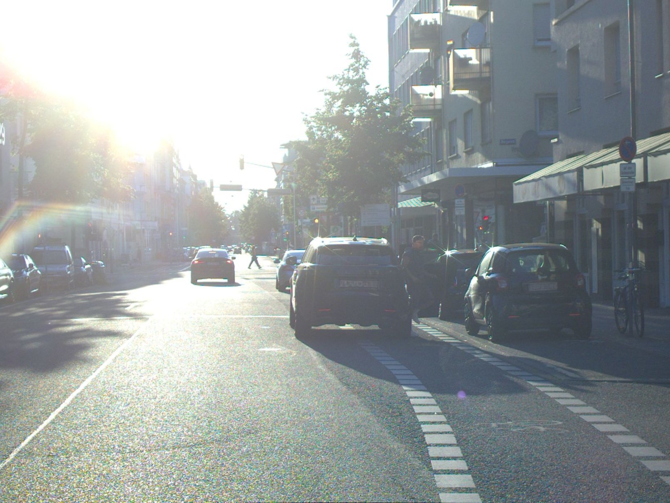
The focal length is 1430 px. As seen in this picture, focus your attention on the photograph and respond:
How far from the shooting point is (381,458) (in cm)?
1067

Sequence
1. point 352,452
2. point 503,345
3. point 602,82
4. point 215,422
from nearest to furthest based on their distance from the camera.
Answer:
point 352,452 < point 215,422 < point 503,345 < point 602,82

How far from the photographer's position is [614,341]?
22.5 meters

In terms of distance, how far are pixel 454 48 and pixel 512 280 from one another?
3896cm

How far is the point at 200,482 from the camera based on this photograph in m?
9.30

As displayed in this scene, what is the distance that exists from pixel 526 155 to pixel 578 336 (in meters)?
25.5

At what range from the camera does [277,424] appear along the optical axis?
488 inches

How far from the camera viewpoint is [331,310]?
2271cm

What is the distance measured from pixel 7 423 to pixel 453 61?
49758 mm

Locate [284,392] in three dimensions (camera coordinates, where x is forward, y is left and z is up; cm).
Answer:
(1513, 53, -148)

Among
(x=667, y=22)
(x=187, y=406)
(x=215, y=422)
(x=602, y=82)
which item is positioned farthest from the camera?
(x=602, y=82)

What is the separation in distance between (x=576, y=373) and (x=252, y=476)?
8.99m

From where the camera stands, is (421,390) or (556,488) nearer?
(556,488)

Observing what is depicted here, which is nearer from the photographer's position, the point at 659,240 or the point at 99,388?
the point at 99,388

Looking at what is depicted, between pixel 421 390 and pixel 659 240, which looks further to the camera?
pixel 659 240

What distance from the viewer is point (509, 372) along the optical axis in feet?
58.8

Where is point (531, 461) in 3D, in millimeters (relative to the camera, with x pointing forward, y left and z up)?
(10391, -1421, -1511)

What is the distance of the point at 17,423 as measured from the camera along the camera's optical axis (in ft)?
41.2

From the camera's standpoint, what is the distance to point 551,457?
10.5m

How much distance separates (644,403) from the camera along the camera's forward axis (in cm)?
1436

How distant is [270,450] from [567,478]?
2.40 meters

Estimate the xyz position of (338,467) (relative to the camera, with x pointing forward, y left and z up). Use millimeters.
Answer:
(10071, -28, -1508)

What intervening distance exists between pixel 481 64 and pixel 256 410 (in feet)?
122
